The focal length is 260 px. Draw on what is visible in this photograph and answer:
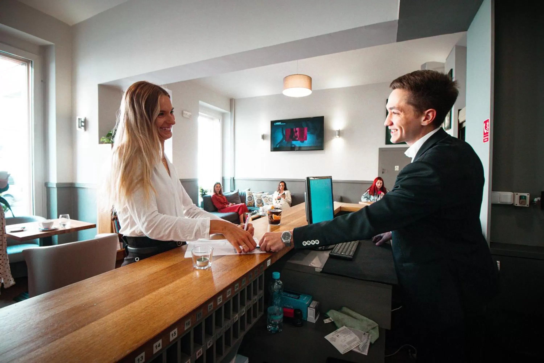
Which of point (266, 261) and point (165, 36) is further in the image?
point (165, 36)

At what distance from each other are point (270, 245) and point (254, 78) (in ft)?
16.7

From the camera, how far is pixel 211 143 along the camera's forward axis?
274 inches

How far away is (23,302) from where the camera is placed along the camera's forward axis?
2.23 feet

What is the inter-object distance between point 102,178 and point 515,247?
233cm

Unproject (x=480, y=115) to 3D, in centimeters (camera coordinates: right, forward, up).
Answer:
(147, 184, 47)

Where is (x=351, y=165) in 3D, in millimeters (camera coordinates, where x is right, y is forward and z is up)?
(1846, 6043, 380)

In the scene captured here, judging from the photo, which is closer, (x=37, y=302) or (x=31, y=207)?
(x=37, y=302)

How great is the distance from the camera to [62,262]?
1575 millimetres

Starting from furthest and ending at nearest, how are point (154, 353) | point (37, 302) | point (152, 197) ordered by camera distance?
point (152, 197) → point (37, 302) → point (154, 353)

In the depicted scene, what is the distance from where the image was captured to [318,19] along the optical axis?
7.84 feet

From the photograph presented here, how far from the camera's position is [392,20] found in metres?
2.12

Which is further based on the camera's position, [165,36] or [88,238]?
[88,238]

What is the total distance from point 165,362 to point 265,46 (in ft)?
8.79

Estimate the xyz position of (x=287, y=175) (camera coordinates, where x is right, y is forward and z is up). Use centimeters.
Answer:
(40, 668, 15)

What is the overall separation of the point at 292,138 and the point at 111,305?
609 centimetres

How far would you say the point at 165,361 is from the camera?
607 millimetres

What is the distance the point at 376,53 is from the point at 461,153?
13.2 feet

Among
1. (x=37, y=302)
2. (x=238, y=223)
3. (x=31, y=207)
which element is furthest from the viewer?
(x=238, y=223)

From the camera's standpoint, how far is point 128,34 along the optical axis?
3410mm

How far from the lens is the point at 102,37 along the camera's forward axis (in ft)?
12.0

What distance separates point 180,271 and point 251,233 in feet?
1.57

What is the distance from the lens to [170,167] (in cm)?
128
